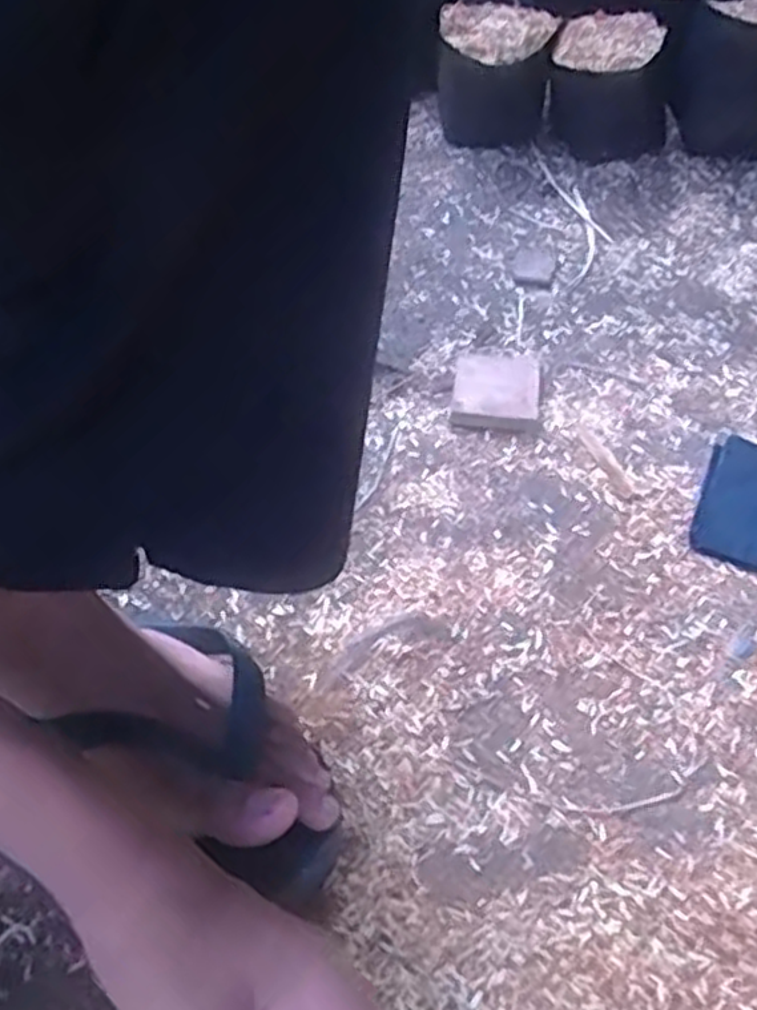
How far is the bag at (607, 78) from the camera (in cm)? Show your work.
Edges: (607, 11), (607, 162)
True size ≈ 13.1 cm
Size in pixels = 162 − 11 = 151 px
Focal length ≈ 880 px
Distance from the camera = focal length × true size ÷ size in pixels = 880 × 13.1 ÷ 151 = 76.3 cm
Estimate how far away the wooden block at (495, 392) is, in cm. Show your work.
Edges: (451, 392), (541, 392)
True size ≈ 6.2 cm
Size in pixels = 541 − 451 = 90 px
Distance from the camera = focal length × true size ÷ size in pixels = 880 × 6.2 ÷ 90 = 60.6 cm
